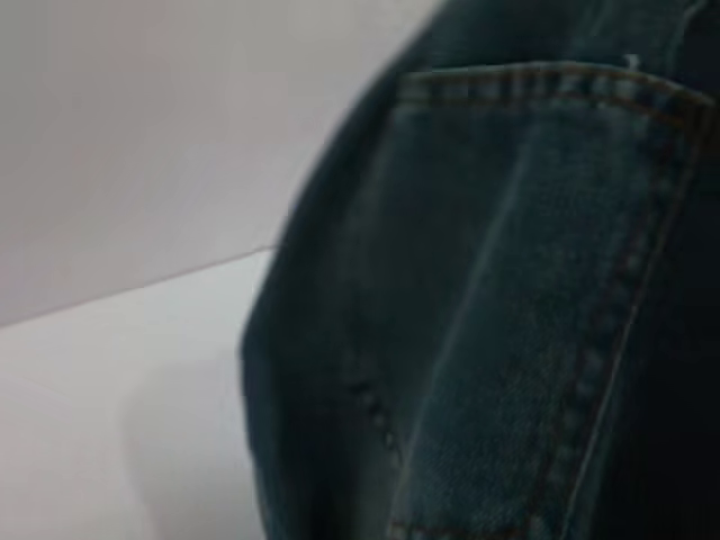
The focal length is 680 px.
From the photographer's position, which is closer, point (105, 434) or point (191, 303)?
point (105, 434)

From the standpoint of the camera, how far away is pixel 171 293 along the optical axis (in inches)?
18.02

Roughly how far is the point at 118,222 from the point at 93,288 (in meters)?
0.044

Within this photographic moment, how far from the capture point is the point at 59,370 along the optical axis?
356 millimetres

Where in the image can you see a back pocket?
(528, 293)

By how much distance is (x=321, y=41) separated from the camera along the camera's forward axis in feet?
1.557

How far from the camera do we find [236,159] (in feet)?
1.518

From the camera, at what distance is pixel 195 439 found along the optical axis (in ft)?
1.111

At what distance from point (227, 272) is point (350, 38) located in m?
0.193

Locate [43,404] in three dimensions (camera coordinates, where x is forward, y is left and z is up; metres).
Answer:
(0.330, 0.147, -0.063)

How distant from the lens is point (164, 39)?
1.193ft

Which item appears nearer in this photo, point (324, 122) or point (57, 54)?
point (57, 54)

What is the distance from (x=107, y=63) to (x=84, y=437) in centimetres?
18.1

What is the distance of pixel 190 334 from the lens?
1.384 feet

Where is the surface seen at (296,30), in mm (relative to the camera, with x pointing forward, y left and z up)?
(449, 36, 158)

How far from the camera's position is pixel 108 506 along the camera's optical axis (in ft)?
0.940

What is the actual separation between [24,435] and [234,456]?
0.310 feet
